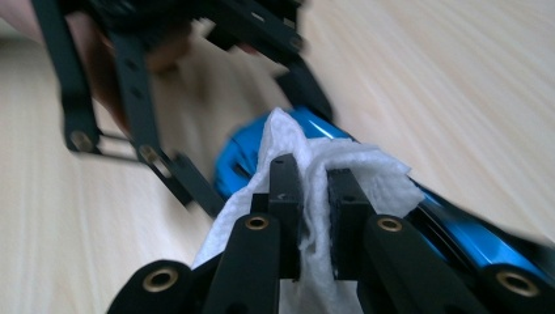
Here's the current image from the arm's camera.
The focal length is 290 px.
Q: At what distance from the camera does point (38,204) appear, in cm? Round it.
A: approx. 15 cm
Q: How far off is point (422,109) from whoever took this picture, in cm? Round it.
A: approx. 18 cm
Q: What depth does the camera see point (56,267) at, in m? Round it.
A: approx. 0.14 m
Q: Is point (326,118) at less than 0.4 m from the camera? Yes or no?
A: yes
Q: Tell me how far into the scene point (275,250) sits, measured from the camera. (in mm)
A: approx. 60 mm
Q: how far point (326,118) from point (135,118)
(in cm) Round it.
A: approx. 9 cm
